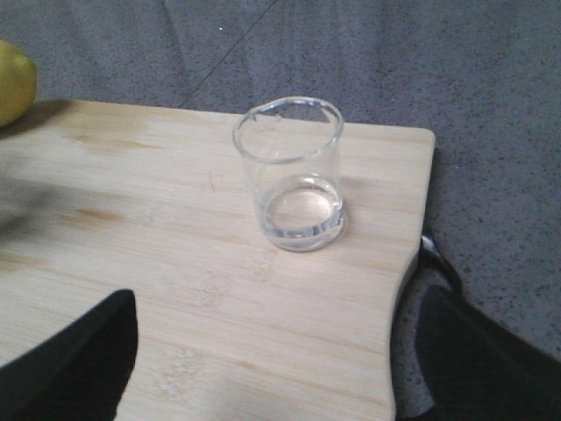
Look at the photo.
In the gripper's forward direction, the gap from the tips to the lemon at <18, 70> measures 23 cm.
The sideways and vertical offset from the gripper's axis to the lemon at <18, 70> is 19 cm left and 5 cm up.
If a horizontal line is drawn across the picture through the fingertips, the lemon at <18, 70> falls above it.
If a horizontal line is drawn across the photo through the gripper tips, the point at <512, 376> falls below it.
